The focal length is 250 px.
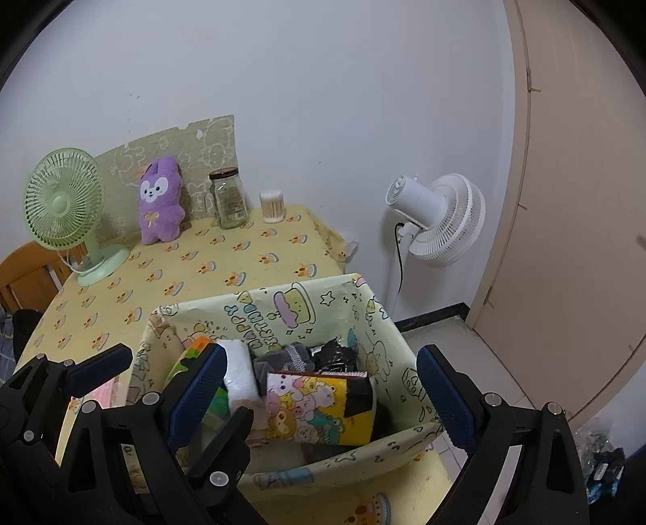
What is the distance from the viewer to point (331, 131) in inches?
23.88

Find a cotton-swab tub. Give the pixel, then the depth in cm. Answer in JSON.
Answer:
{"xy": [273, 206], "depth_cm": 56.5}

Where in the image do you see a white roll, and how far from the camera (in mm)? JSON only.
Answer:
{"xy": [238, 376], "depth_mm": 178}

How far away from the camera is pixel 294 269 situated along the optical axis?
411 millimetres

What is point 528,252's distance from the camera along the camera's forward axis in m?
0.76

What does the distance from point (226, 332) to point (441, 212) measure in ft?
2.00

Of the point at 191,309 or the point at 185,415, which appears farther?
the point at 191,309

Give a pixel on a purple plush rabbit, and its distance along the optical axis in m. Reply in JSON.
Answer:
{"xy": [160, 202], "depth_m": 0.496}

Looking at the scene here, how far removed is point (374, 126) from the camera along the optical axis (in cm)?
62.1

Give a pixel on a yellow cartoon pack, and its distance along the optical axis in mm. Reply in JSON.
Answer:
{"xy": [319, 408], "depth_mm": 147}

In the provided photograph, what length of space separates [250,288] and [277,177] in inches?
15.88

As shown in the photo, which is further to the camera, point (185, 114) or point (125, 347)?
point (185, 114)

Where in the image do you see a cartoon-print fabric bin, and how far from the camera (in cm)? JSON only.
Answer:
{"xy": [307, 307], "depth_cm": 22.3}

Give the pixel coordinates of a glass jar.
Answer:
[228, 200]

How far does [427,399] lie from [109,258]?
689 mm

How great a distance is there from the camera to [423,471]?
14.8 cm

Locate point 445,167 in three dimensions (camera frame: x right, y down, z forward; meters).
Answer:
(0.443, -0.392, 0.742)

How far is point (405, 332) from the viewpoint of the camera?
122.1 centimetres

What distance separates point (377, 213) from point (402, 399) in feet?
2.34

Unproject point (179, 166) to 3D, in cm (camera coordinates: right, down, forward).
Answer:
(-38.5, -30.3, 54.9)

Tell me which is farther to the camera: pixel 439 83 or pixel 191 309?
pixel 439 83

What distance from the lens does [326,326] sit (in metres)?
0.24

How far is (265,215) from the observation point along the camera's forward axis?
58.7 centimetres
